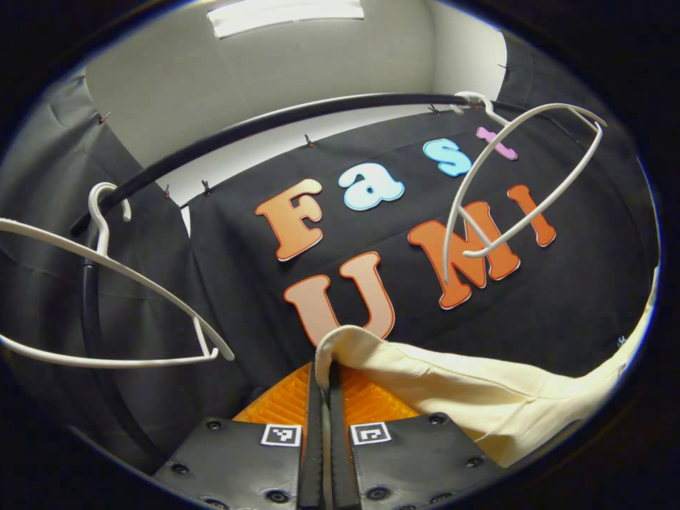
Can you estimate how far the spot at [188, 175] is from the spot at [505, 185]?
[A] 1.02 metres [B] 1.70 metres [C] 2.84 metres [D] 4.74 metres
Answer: B
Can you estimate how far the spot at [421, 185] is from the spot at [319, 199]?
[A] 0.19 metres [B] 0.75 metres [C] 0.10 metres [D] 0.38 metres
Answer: D
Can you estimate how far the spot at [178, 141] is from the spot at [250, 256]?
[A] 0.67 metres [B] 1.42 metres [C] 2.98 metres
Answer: B
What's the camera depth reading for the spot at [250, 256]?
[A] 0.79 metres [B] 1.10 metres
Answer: A
